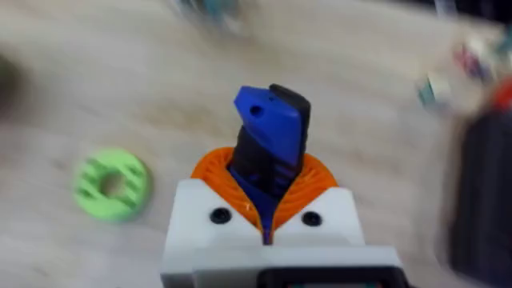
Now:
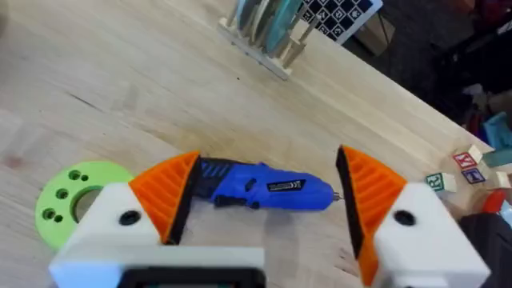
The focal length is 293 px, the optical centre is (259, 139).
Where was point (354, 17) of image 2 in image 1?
out of view
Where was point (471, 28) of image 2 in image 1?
out of view
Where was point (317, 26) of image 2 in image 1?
out of view
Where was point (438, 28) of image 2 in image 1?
out of view
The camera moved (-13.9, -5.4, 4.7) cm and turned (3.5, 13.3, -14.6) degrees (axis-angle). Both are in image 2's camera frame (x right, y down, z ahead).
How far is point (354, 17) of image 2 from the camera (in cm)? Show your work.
Match in image 1: out of view, so can't triangulate
Estimated depth ≈ 129.5 cm
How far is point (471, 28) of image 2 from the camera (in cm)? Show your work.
Match in image 1: out of view, so can't triangulate
Estimated depth ≈ 286.7 cm
